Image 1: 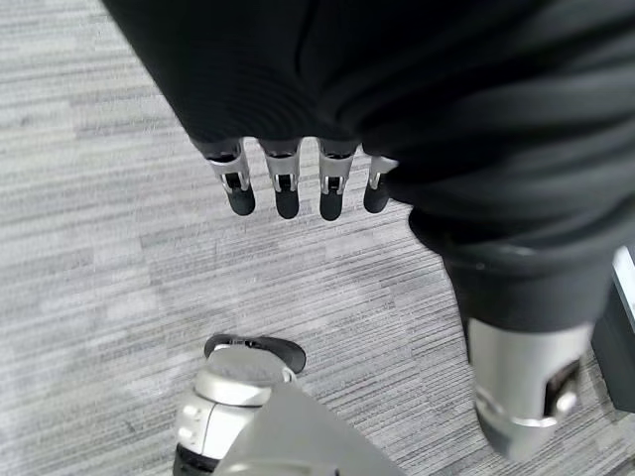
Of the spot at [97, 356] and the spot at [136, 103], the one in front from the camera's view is the spot at [97, 356].
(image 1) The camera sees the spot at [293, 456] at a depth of 0.185 metres.
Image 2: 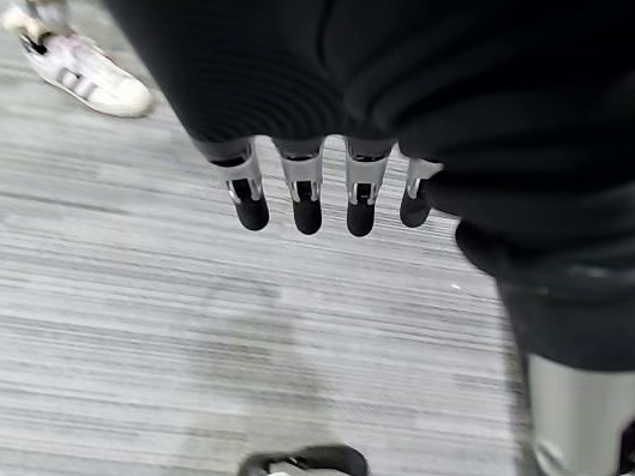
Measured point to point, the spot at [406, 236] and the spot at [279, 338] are 0.324 metres apart.
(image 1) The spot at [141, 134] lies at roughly 0.618 metres from the camera.
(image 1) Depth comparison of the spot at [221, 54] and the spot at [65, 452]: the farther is the spot at [65, 452].
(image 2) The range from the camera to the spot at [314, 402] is 0.569 metres.
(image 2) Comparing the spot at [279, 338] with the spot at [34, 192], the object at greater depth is the spot at [34, 192].
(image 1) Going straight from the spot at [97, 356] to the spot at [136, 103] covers 0.492 metres.
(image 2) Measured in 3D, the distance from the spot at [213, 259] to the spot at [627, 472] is 0.661 metres.
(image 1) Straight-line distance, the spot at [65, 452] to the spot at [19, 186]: 0.468 metres.
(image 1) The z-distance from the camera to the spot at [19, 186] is 0.554 metres.
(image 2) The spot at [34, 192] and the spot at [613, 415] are 0.870 metres apart.
